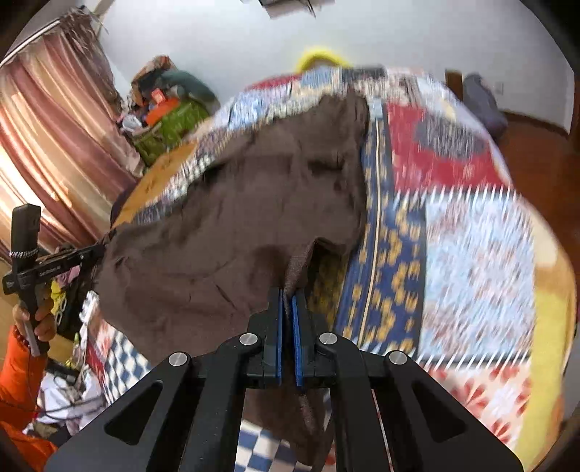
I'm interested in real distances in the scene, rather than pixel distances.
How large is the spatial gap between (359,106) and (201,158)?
0.493 metres

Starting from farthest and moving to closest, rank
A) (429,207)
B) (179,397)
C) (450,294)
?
(429,207)
(450,294)
(179,397)

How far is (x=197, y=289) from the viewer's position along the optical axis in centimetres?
20.4

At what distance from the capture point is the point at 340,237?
0.674 feet

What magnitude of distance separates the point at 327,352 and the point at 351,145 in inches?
9.63

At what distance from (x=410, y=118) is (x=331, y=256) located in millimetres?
244

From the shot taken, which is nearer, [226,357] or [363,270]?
[226,357]

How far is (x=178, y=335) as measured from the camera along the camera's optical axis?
17.2 centimetres

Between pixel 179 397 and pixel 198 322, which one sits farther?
pixel 198 322

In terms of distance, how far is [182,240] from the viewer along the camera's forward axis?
27.8cm

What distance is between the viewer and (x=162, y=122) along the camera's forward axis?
1.260m

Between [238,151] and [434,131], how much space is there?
1.058ft

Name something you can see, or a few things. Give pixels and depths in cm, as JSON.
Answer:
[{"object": "bedspread", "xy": [453, 225], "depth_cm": 16.9}]

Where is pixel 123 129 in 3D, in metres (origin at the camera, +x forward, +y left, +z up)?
(1.378, 1.364, 0.956)

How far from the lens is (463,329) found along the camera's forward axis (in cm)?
13.0

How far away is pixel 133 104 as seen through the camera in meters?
1.336

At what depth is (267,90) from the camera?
0.660m

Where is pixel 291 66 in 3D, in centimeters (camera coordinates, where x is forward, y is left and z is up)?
(115.4, -5.6, 115.9)
